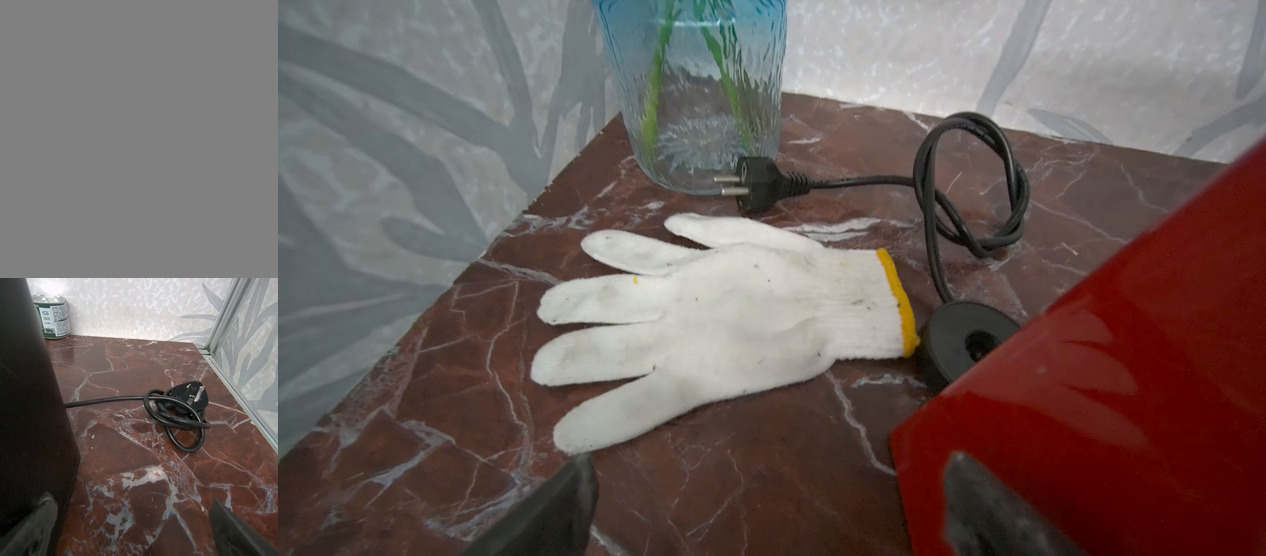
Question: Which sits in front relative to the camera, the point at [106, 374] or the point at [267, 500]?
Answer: point at [267, 500]

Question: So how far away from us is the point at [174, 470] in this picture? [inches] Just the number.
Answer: 7.3

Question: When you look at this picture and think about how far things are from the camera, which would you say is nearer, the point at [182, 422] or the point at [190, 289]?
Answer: point at [182, 422]

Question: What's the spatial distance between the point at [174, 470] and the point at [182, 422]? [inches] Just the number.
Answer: 2.1

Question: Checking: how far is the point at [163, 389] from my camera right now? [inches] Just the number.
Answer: 11.0

